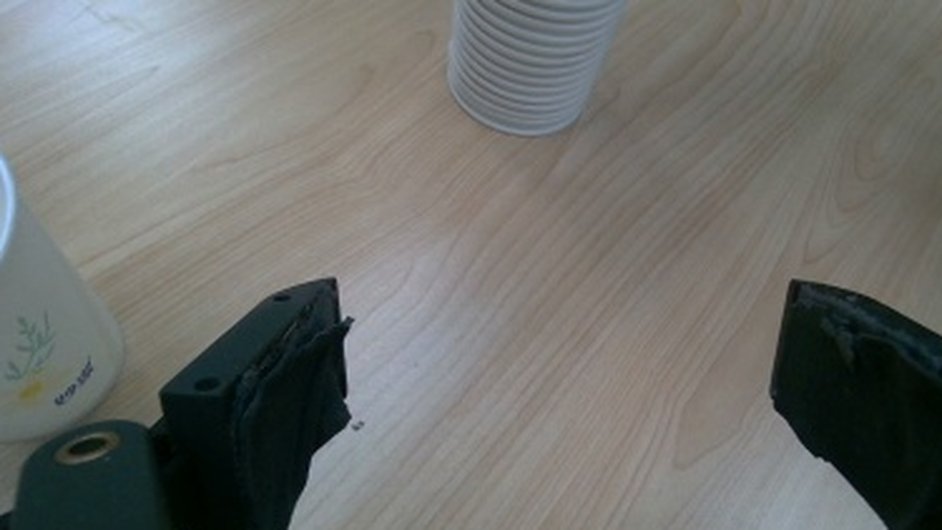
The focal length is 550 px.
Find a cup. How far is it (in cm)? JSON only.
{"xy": [528, 43], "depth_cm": 22.1}
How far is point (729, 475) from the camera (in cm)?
20.9
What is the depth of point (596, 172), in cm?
26.5
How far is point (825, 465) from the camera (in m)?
0.22
